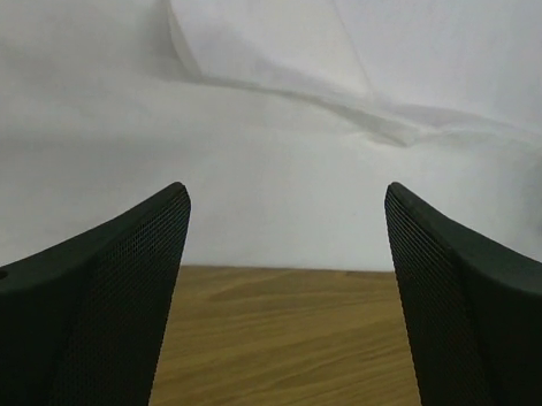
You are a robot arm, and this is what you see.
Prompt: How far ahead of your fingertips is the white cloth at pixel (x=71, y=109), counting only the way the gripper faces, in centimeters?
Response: about 5.6 cm

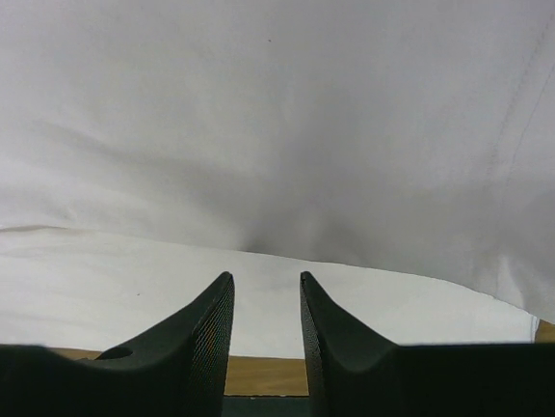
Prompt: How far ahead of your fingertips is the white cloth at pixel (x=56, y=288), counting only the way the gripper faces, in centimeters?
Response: about 4.5 cm

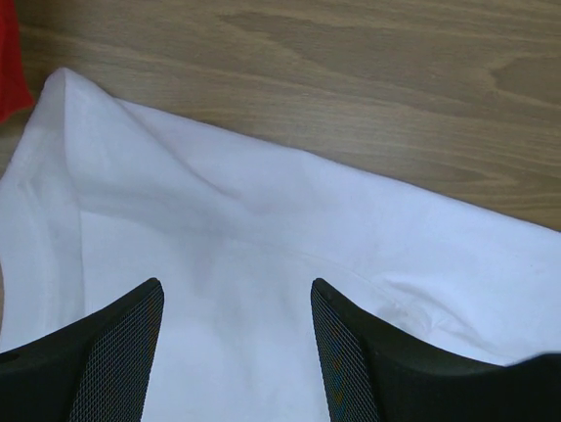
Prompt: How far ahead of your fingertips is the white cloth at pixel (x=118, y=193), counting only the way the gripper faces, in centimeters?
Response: about 8.6 cm

